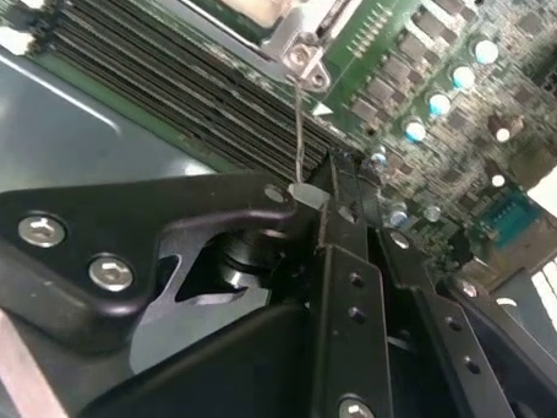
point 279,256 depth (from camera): 11.2 centimetres
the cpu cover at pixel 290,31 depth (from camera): 18.5 centimetres
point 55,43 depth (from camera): 20.0 centimetres
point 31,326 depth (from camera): 6.9 centimetres
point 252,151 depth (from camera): 22.1 centimetres
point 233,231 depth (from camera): 10.5 centimetres
